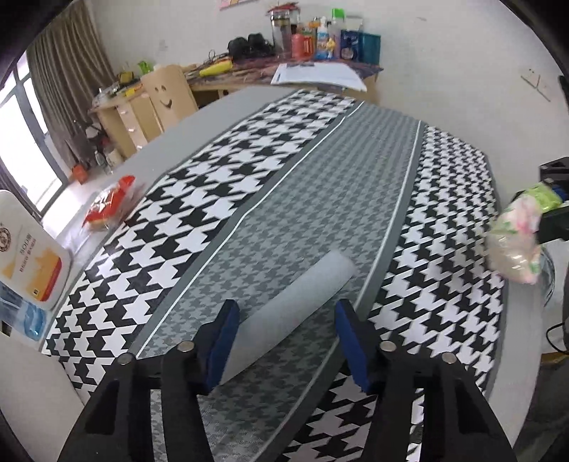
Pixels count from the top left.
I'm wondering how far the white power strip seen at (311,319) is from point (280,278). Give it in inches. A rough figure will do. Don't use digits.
not in frame
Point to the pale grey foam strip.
(292,306)
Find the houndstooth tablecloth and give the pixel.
(285,171)
